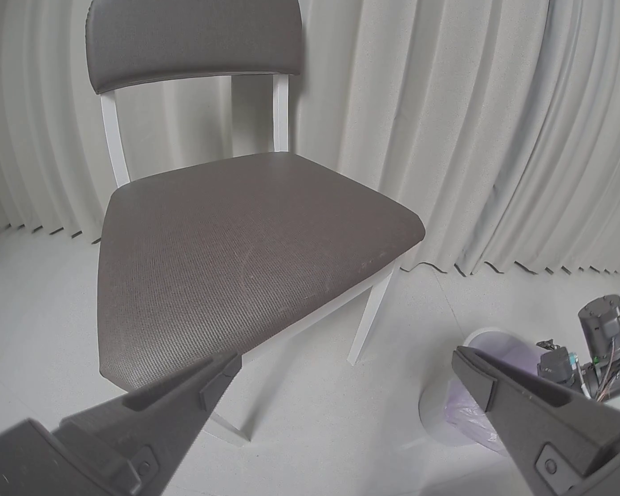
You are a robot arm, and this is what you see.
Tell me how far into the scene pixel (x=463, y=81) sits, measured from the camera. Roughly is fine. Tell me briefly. From the lens, pixel (x=463, y=81) is about 17 inches away.
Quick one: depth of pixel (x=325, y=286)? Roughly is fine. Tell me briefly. From the lens, pixel (x=325, y=286) is about 8 inches away.
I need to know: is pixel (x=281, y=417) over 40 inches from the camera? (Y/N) N.
